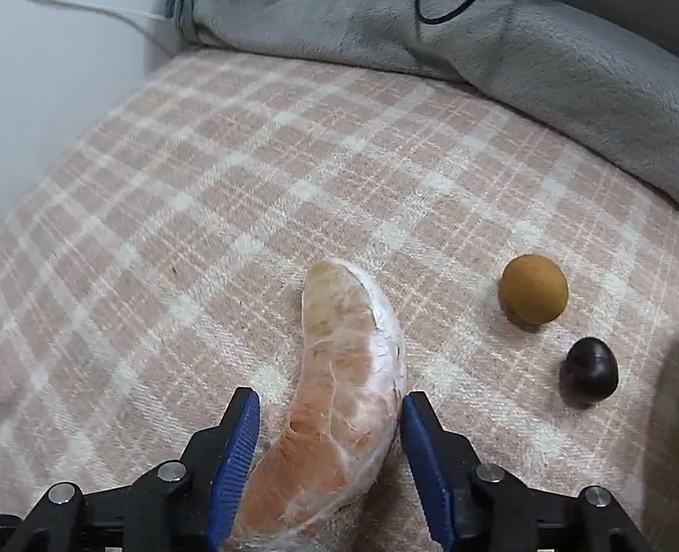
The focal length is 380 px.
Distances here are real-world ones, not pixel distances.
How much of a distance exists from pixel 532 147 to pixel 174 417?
21.8 cm

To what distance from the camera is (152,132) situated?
8.72 inches

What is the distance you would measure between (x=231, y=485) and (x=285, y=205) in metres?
0.127

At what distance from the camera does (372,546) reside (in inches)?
3.97

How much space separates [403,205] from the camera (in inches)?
6.66

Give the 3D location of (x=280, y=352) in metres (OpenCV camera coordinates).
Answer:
(-0.022, 0.029, 0.140)

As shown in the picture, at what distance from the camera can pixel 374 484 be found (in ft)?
0.368

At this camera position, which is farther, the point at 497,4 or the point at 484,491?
the point at 497,4

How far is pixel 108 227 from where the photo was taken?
18.1 centimetres

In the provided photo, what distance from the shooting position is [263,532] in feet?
0.297

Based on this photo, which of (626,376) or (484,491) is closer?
(484,491)

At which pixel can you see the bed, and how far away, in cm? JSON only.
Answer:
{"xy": [137, 209], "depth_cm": 18.4}

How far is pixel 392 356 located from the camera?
0.366 feet

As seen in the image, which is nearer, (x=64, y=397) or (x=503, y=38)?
(x=64, y=397)

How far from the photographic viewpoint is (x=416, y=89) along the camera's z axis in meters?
0.214

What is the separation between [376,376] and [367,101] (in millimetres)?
170

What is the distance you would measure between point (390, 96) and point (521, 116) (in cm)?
8.1

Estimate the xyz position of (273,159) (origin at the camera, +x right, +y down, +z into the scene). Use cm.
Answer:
(-3.4, -6.2, 19.2)
